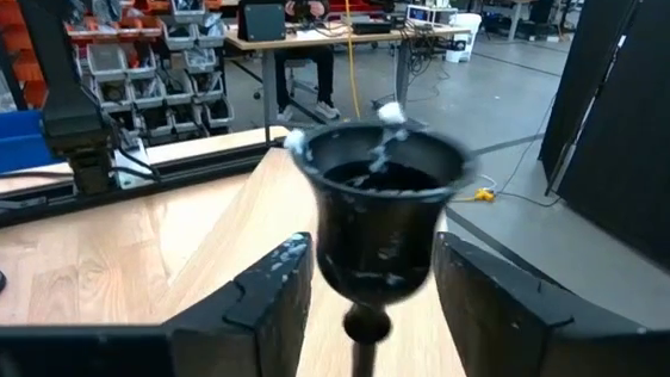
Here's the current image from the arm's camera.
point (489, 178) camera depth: 102.1 inches
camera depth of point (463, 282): 3.4 inches
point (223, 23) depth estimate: 94.3 inches
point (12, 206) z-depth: 21.6 inches
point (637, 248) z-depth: 76.1 inches
